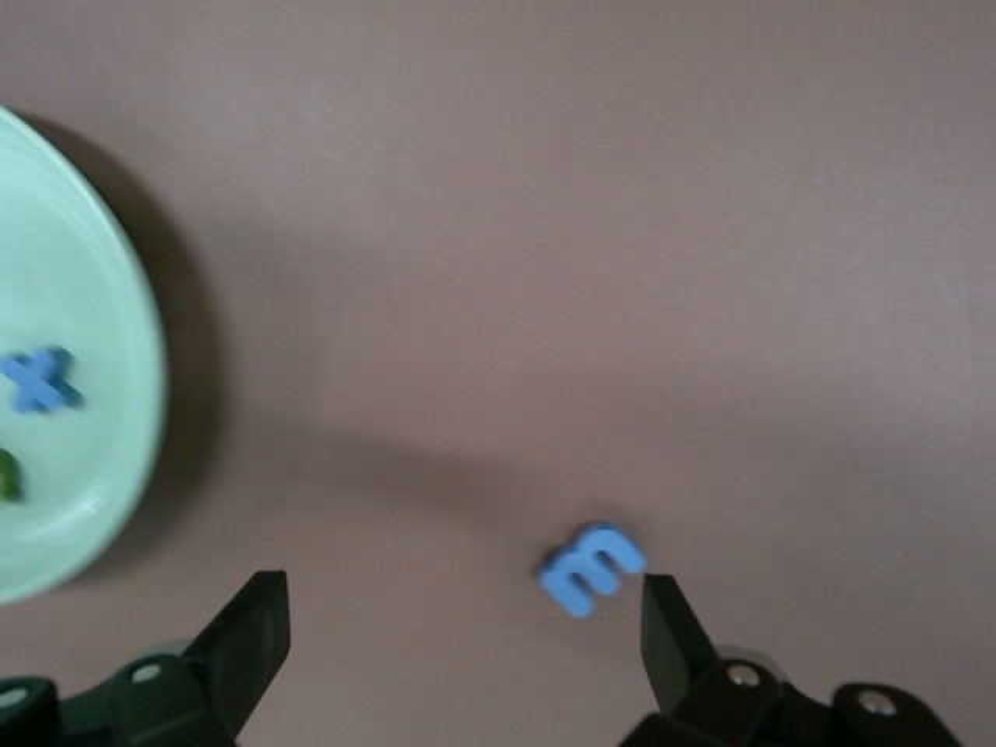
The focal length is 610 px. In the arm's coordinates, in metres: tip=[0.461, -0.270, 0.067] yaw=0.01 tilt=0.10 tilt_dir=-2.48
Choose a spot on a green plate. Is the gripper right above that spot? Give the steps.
Green plate: pixel (73, 284)
Spot straight below the gripper: (491, 510)
Offset right in the picture ≈ -0.159 m
Offset up in the picture ≈ 0.092 m
Picture right, in the arm's axes = (cos(yaw), sin(yaw)) = (cos(0.01), sin(0.01)) = (1.000, 0.010)
Picture up, in the arm's axes = (-sin(yaw), cos(yaw)) = (-0.010, 1.000)
Move = offset right × picture right + offset up × picture up = -0.159 × (1.000, 0.010) + 0.092 × (-0.010, 1.000) = (-0.160, 0.090) m
Target = tip + move = (0.461, -0.270) + (-0.160, 0.090) = (0.301, -0.180) m
Length of the move = √((-0.160)² + 0.090²) = 0.184 m
Lined up (within 0.02 m)? 0.184 ≥ 0.02, so no
